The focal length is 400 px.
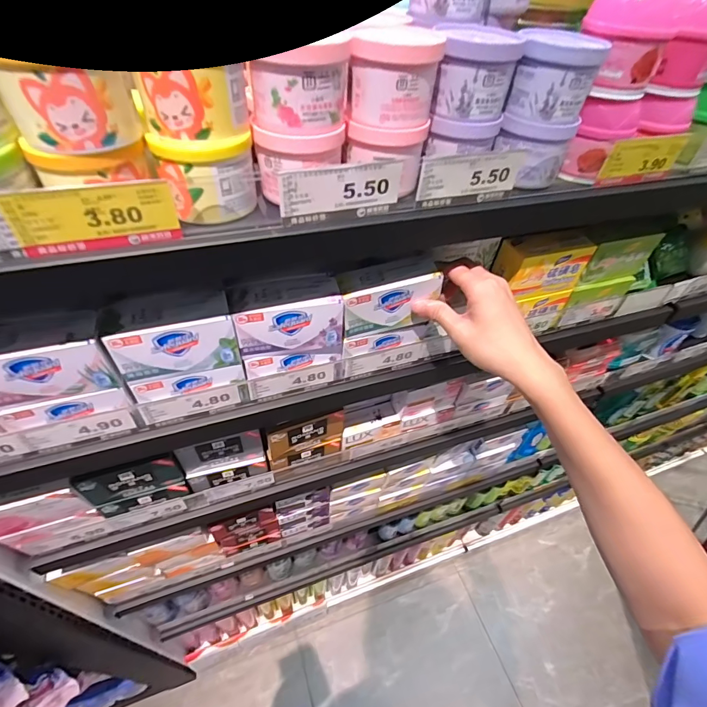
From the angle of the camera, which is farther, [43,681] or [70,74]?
[43,681]

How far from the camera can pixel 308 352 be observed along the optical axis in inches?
15.59

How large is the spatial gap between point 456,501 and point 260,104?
1.011 m

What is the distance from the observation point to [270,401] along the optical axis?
0.431 metres

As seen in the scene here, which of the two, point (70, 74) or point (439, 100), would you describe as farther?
point (439, 100)

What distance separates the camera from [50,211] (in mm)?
234

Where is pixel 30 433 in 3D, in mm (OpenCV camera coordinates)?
(-281, 69, 349)

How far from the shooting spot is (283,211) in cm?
28.3

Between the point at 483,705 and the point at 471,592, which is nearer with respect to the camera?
the point at 483,705

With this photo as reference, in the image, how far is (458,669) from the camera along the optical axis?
4.208ft

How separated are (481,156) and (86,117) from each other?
10.20 inches

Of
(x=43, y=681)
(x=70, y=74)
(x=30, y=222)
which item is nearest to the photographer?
(x=70, y=74)

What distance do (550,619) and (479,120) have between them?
1589 mm

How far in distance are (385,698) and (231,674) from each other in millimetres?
480

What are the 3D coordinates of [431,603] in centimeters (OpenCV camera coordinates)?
(26.8, 86.2, 137.7)

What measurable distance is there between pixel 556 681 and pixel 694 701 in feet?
4.358

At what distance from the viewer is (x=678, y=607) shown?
0.307 m

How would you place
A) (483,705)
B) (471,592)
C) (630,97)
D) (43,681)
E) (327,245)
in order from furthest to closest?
(471,592)
(483,705)
(43,681)
(327,245)
(630,97)

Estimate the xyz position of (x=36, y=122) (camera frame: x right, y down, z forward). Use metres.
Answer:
(-0.169, -0.124, 0.214)

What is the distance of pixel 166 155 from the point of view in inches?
9.86

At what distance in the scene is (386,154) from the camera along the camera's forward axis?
299mm

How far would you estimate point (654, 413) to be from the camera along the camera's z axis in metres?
1.030

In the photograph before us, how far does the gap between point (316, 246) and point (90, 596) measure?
666mm
